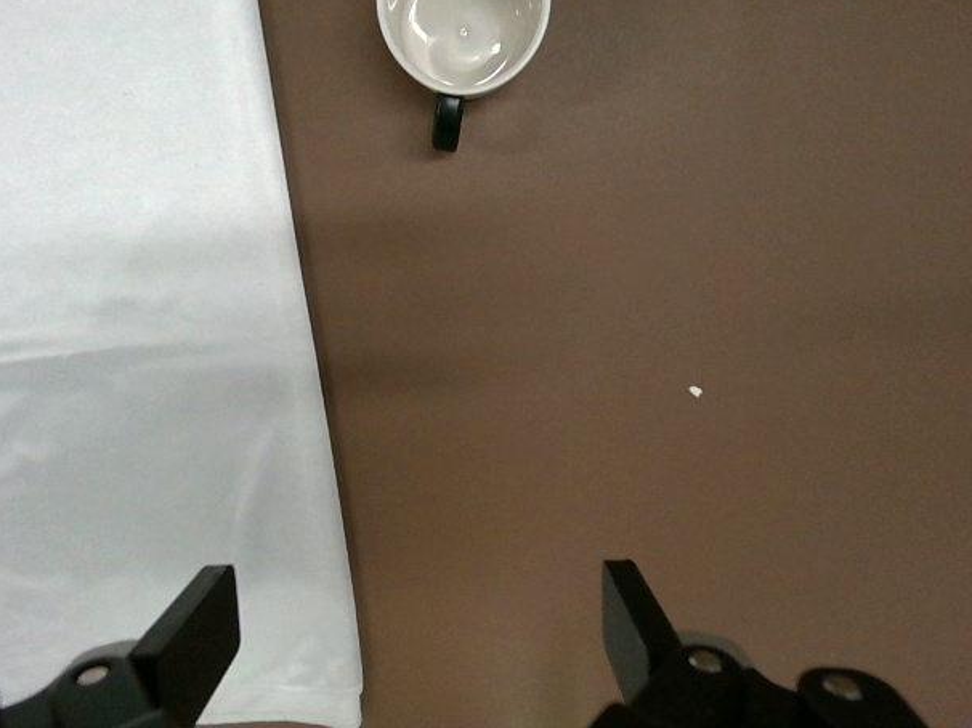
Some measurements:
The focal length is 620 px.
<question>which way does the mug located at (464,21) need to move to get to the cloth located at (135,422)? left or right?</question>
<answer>left</answer>
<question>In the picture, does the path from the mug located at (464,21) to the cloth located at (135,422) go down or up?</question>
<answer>down</answer>
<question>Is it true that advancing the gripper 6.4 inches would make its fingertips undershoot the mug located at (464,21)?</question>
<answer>yes</answer>
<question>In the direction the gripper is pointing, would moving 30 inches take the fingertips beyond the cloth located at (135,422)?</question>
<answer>yes</answer>
